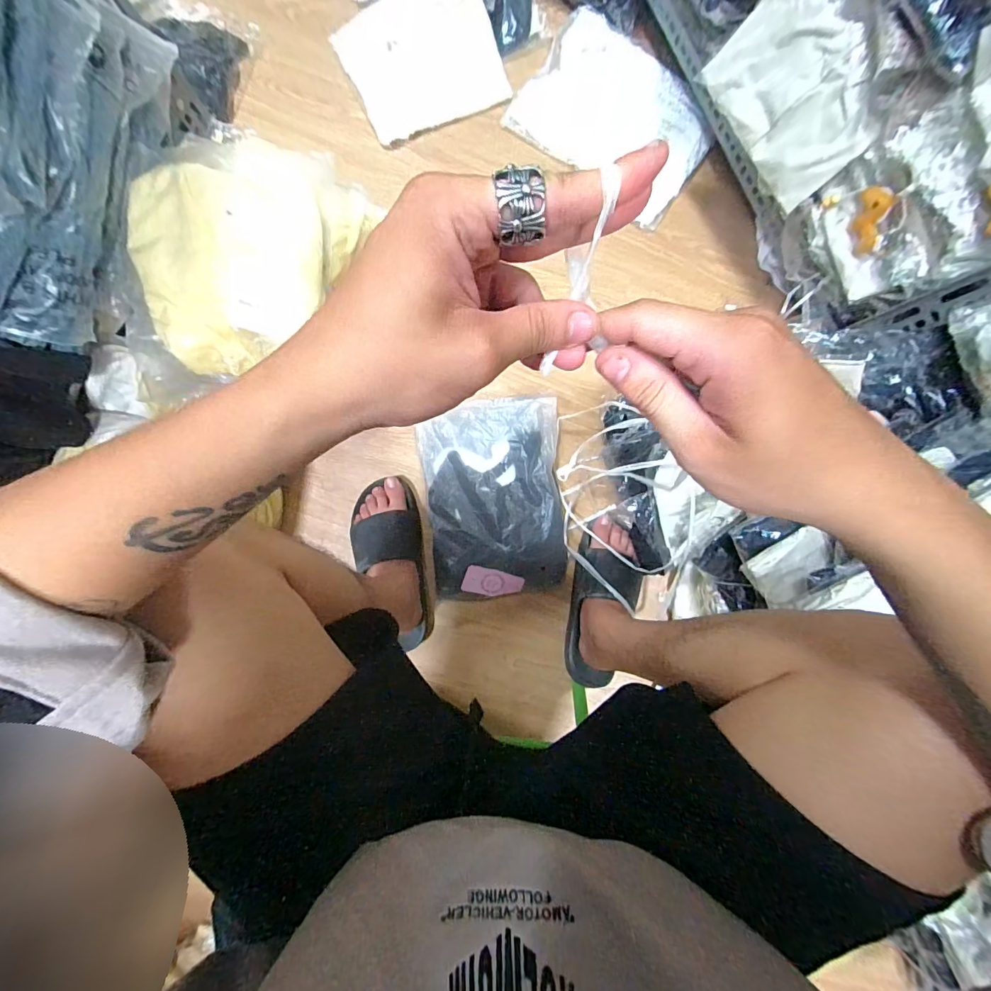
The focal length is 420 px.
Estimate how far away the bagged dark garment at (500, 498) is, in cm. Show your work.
Edge pixels: (489, 399), (489, 599)
True size ≈ 32.7 cm
Apparent size = 599 - 399 = 200 px
Depth = focal length · true size / apparent size = 420 · 32.7 / 200 = 68.7 cm
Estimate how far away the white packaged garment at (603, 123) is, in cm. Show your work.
Edge pixels: (546, 60), (696, 169)
True size ≈ 31.4 cm
Apparent size = √((696 - 546)² + (169 - 60)²) = 185 px
Depth = focal length · true size / apparent size = 420 · 31.4 / 185 = 71.3 cm
